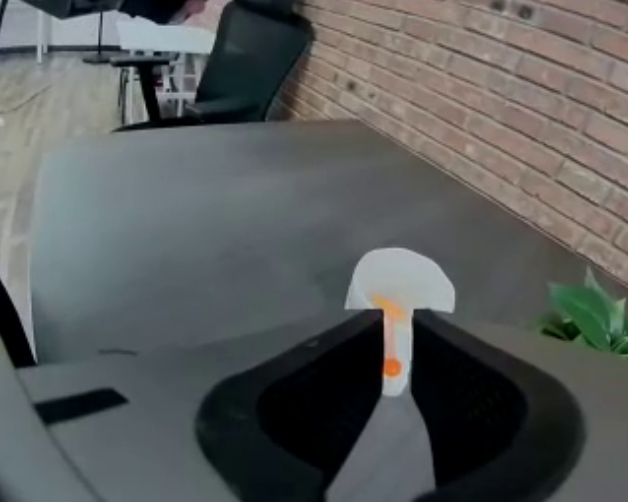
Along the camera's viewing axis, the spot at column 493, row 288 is 40.6 centimeters out.
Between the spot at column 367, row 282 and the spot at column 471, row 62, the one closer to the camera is the spot at column 367, row 282.
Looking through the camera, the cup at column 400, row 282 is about 29.4 centimeters away.
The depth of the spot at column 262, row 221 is 44.5 centimeters.
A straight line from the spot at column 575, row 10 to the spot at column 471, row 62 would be 26.9 centimeters long.
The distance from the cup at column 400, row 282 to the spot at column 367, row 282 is 3.7 centimeters.
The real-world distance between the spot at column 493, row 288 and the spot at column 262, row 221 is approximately 35.7 centimeters.
